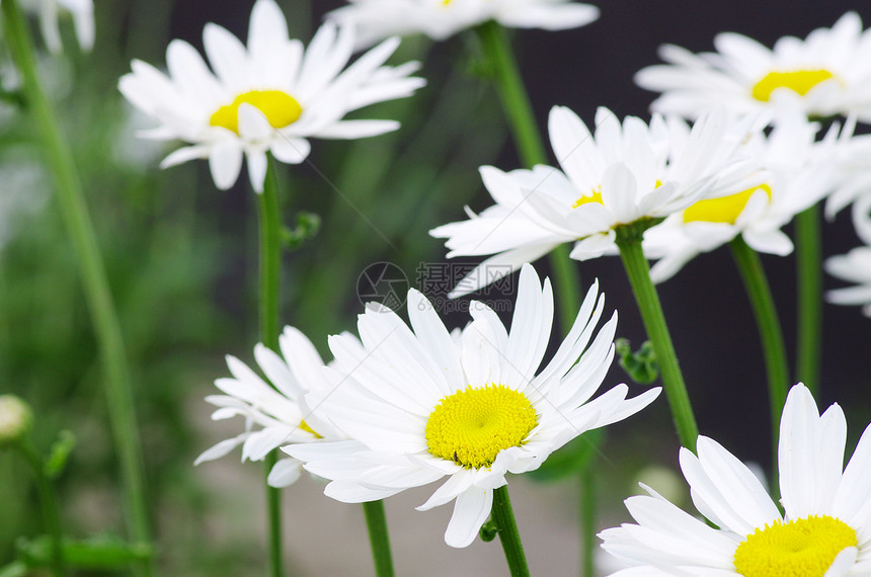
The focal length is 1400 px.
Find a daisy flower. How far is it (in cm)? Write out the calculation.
Location: (460, 402)
Edge pixels: (287, 450), (612, 356)
Apparent span = √((612 - 287)² + (450 - 356)²) = 338 px
Physical span ≈ 6.8 cm
Depth = focal length × physical span / apparent span = 1400 × 6.8 / 338 = 28.2 cm
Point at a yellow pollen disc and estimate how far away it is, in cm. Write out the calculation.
Location: (478, 424)
Edge pixels: (426, 441), (533, 408)
Apparent span = √((533 - 426)² + (441 - 408)²) = 112 px
Physical span ≈ 2.2 cm
Depth = focal length × physical span / apparent span = 1400 × 2.2 / 112 = 27.5 cm
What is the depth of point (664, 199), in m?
0.287
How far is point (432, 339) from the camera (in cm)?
29.0
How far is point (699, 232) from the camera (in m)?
0.329
